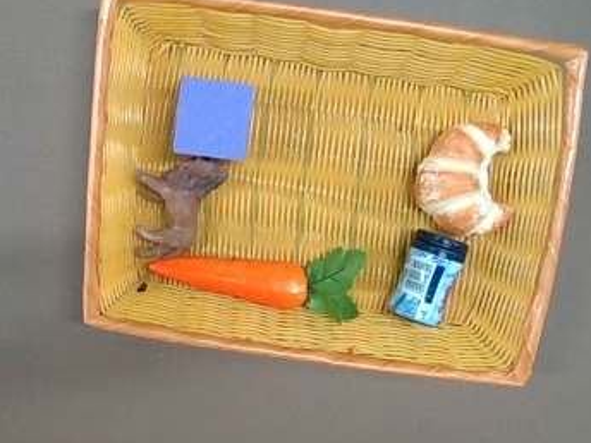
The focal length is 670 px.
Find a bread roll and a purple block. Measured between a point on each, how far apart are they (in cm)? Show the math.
Bread roll: at (452, 174), depth ≈ 56.1 cm
Purple block: at (212, 109), depth ≈ 53.4 cm
Difference in the image plane ≈ 20.9 cm
Depth difference = 56.1 - 53.4 = 2.7 cm
Straight-line distance = √(difference in the image plane² + depth difference²) = √(20.9² + 2.7²) = 21.1 cm
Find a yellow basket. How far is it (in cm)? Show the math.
Pixel: (358, 91)
Edge pixels: (89, 154), (564, 218)
Span in pixels = √((564 - 89)² + (218 - 154)²) = 479 px
True span ≈ 39.4 cm
Depth = focal length · true span / span in pixels = 670 · 39.4 / 479 = 55.1 cm
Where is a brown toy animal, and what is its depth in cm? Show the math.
Pixel: (186, 186)
Edge pixels: (182, 163), (182, 254)
Span in pixels = 254 - 163 = 91 px
True span ≈ 8.1 cm
Depth = focal length · true span / span in pixels = 670 · 8.1 / 91 = 59.6 cm
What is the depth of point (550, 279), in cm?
55.7
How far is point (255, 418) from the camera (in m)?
0.645
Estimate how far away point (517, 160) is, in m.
0.576
